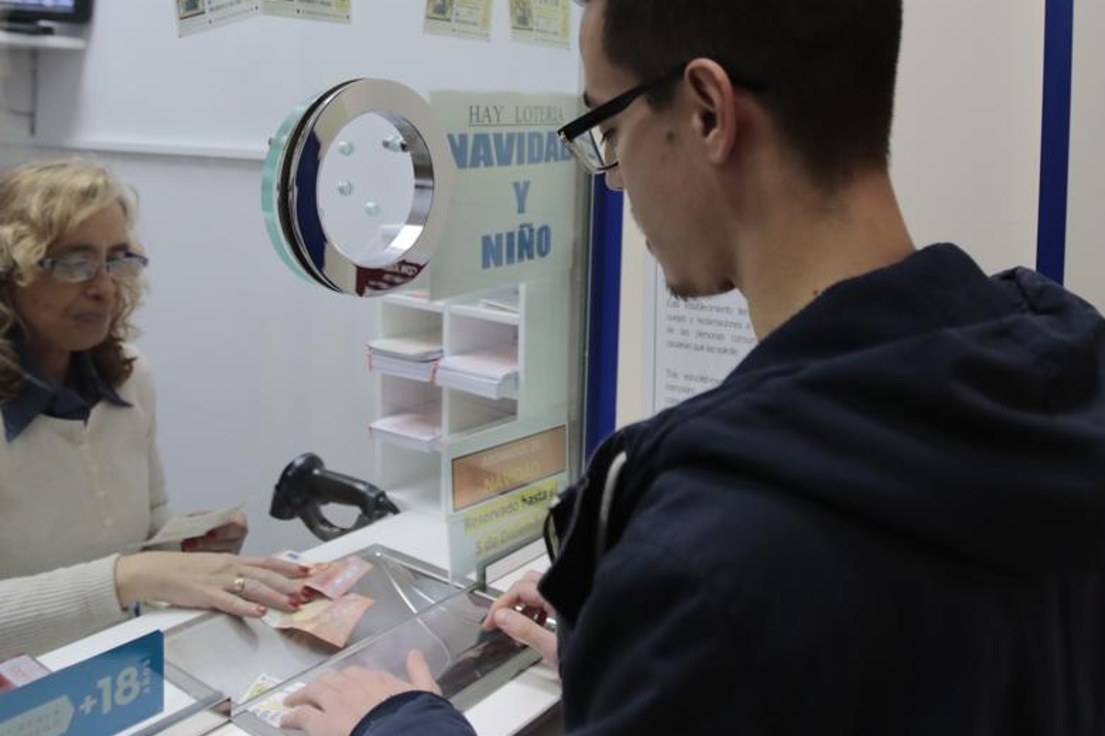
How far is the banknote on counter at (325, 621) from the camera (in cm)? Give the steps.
Opposite edges: (265, 615), (347, 641)
True span ~ 10.8 cm
Apparent span = sqrt((347 - 265)**2 + (641 - 615)**2) = 86 px
Focal length ~ 1020 px
Depth = focal length * true span / apparent span = 1020 * 10.8 / 86 = 128.1 cm
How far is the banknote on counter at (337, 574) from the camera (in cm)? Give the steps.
Opposite edges: (303, 585), (371, 567)
True span ~ 9.5 cm
Apparent span = sqrt((371 - 303)**2 + (585 - 567)**2) = 70 px
Depth = focal length * true span / apparent span = 1020 * 9.5 / 70 = 138.4 cm
